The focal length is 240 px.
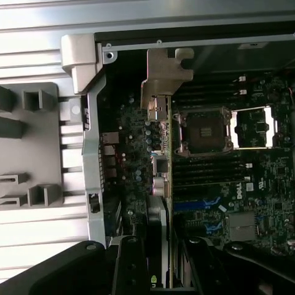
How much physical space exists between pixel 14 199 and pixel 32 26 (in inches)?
11.26

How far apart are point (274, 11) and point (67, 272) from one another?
49.2 centimetres

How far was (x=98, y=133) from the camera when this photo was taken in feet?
0.83

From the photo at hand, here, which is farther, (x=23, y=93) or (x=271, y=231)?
(x=271, y=231)

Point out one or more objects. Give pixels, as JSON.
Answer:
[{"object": "edge-on gpu", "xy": [164, 80]}]

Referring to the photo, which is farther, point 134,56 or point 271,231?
point 271,231

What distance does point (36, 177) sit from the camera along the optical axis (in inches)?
15.70

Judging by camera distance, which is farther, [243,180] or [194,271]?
[243,180]

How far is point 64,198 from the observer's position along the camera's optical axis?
15.94 inches

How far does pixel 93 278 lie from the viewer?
9.6 centimetres

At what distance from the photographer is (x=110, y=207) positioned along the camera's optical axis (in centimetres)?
29.9

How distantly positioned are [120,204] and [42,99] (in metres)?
0.20

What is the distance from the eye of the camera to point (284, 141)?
0.40 m

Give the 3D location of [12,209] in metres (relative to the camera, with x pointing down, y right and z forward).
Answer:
(0.106, -0.230, 0.404)

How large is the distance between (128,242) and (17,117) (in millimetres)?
368

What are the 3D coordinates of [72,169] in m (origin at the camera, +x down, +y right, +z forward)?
(0.038, -0.126, 0.406)

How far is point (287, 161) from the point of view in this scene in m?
0.40

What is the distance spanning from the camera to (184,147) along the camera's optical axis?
0.39 meters
